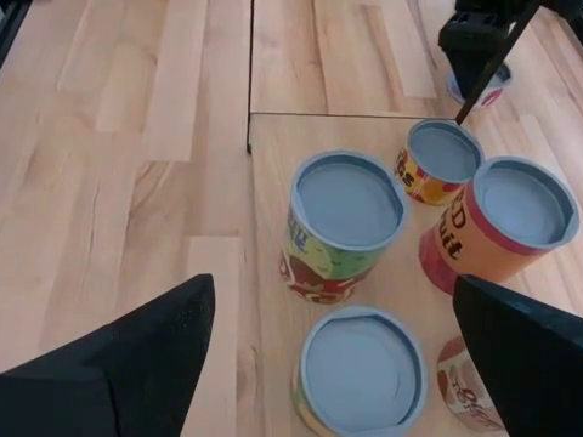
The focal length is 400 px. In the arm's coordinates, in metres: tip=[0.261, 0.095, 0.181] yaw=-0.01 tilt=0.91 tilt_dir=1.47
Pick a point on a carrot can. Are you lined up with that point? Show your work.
Carrot can: at (440, 157)
Spot straight below the gripper: (301, 362)
Gap right in the image ≈ 0.112 m
Gap up in the image ≈ 0.163 m
Image right, in the arm's axes = (cos(yaw), sin(yaw)) = (cos(-0.01), sin(-0.01)) = (1.000, -0.010)
Image up, in the arm's axes = (-sin(yaw), cos(yaw)) = (0.010, 1.000)
Move = gap right × image right + gap up × image up = 0.112 × (1.000, -0.010) + 0.163 × (0.010, 1.000) = (0.114, 0.162) m
New position = tip + move = (0.261, 0.095) + (0.114, 0.162) = (0.375, 0.257) m
Length of the move = √(0.114² + 0.162²) = 0.198 m
Lined up (within 0.02 m)? 0.198 ≥ 0.02, so no
